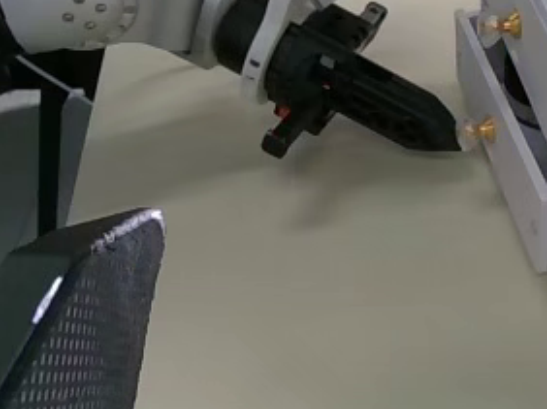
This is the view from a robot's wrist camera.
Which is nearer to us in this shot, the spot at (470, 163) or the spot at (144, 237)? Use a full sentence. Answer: Weighing the spot at (470, 163) against the spot at (144, 237) for camera distance, the nearer is the spot at (144, 237).
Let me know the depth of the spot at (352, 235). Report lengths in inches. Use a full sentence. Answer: The distance from the camera to the spot at (352, 235) is 14.8 inches.
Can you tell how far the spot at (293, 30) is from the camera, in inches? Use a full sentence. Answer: The camera is separated from the spot at (293, 30) by 14.6 inches.
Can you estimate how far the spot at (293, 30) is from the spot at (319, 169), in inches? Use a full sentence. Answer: The spot at (293, 30) lies at a distance from the spot at (319, 169) of about 3.2 inches.
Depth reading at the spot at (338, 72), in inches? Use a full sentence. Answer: From the viewpoint of this photo, the spot at (338, 72) is 14.5 inches away.
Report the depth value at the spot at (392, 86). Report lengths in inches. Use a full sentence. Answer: From the viewpoint of this photo, the spot at (392, 86) is 14.6 inches away.
